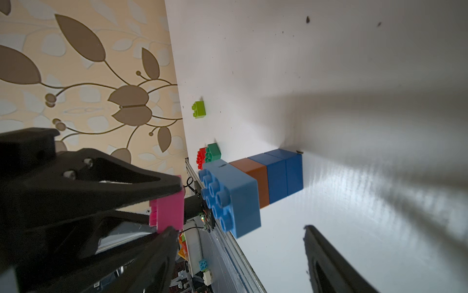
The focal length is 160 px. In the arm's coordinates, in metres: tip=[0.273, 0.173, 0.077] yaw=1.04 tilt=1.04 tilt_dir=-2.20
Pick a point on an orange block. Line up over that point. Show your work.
Orange block: pixel (252, 168)
Going straight down, the gripper lands at: (245, 233)
Offset right in the image ≈ -0.024 m, ignoring height (the point only appears right of the landing spot because of the viewpoint)
Offset up in the image ≈ 0.023 m
Image right, in the arm's axes = (cos(yaw), sin(yaw)) = (cos(1.04), sin(1.04)) = (0.506, 0.862)
Image up, in the arm's axes = (-sin(yaw), cos(yaw)) = (-0.862, 0.506)
Move = offset right * image right + offset up * image up = -0.024 * (0.506, 0.862) + 0.023 * (-0.862, 0.506) = (-0.032, -0.009) m
Target = tip + move = (0.273, 0.173) + (-0.032, -0.009) = (0.241, 0.164) m
Distance to move = sqrt((-0.032)^2 + (-0.009)^2) = 0.033 m
Lined up to begin with (within 0.02 m)? 0.033 >= 0.02, so no
